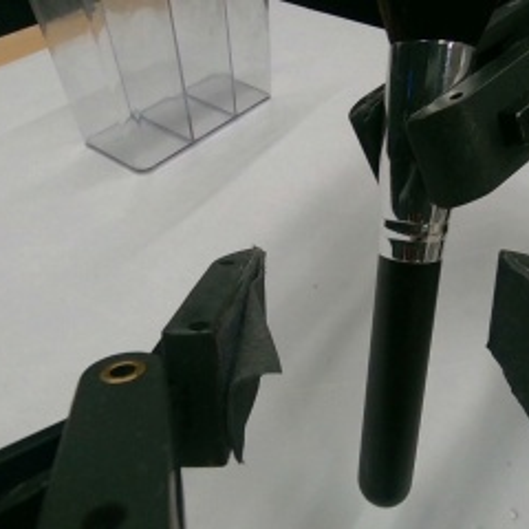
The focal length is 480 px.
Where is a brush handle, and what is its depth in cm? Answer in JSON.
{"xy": [408, 281], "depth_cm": 11.6}
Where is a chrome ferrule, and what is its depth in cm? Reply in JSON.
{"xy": [430, 62], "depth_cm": 10.3}
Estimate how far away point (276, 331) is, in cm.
22.2
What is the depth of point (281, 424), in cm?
19.1
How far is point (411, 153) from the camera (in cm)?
10.8
